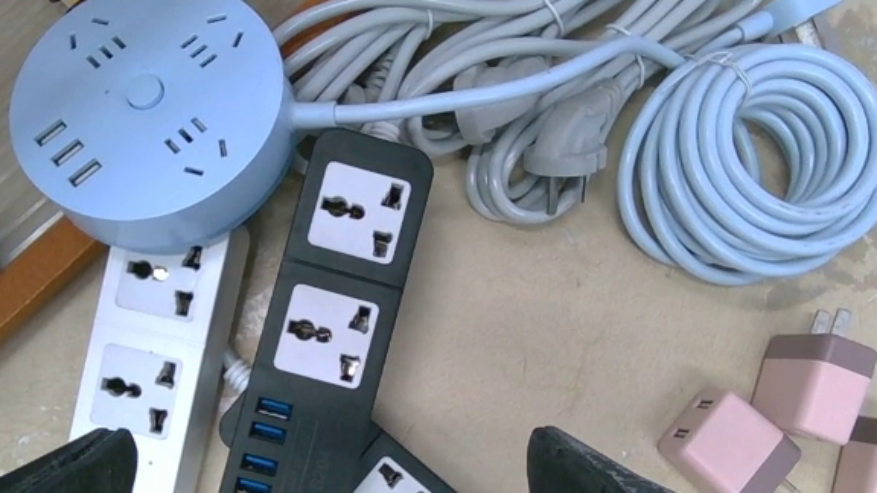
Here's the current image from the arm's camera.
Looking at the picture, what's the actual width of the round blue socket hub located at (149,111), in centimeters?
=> The round blue socket hub located at (149,111): about 10.5 centimeters.
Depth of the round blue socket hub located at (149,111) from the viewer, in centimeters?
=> The camera is 24.6 centimeters from the round blue socket hub located at (149,111).
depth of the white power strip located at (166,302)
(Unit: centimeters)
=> I'd estimate 26.9 centimeters.
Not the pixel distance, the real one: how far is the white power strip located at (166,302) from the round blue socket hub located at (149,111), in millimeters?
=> The distance is about 74 millimeters.
